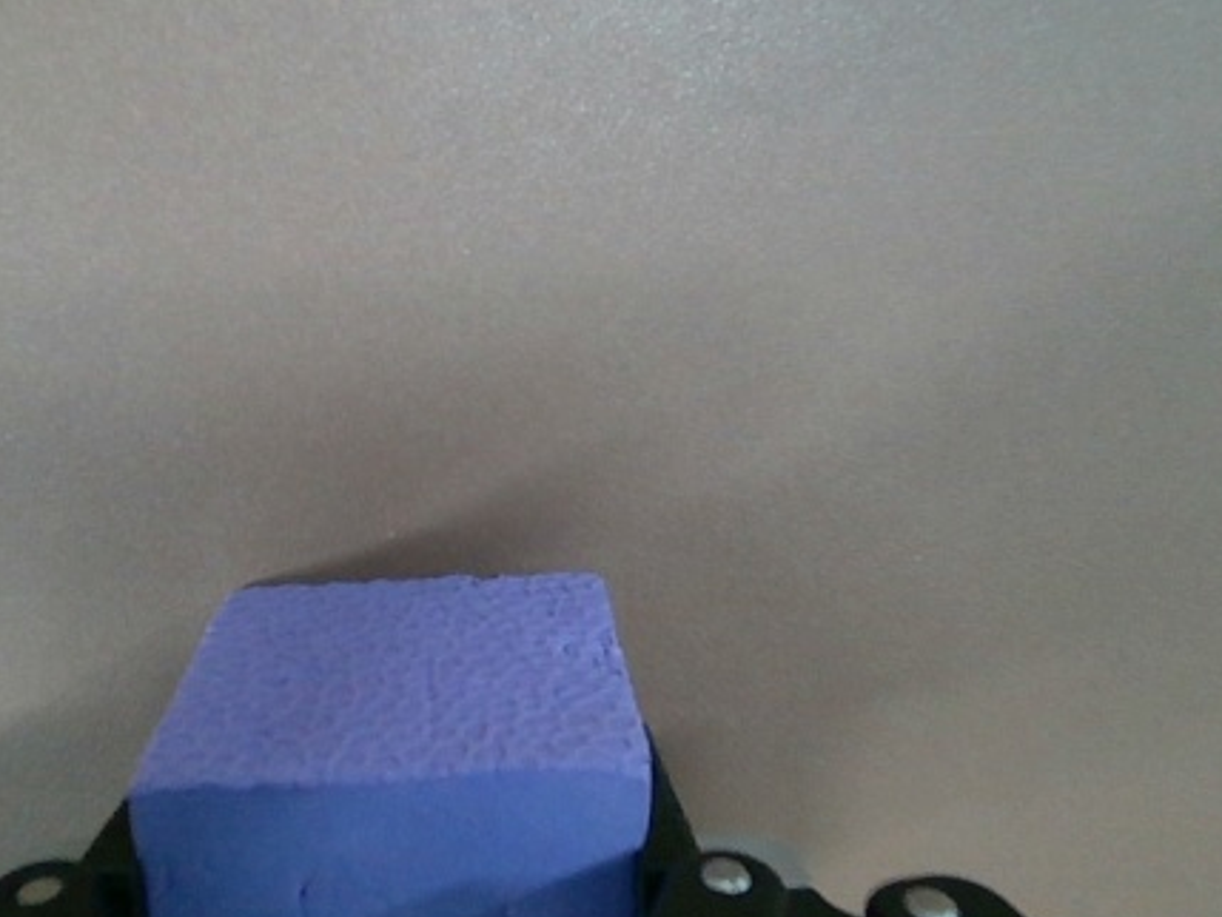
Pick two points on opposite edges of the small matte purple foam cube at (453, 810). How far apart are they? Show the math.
Physical size ≈ 5.5 cm
Opposite edges: (132, 810), (648, 810)
Size in pixels = 648 − 132 = 516 px
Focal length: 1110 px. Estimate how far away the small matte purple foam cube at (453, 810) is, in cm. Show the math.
Distance = focal length × physical size / size in pixels = 1110 × 5.5 / 516 = 11.8 cm
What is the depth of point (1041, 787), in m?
0.18
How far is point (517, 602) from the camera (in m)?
0.16
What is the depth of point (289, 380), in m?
0.17
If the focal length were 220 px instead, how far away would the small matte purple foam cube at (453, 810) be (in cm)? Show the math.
Distance = focal length × physical size / size in pixels = 220 × 5.5 / 516 = 2.3 cm
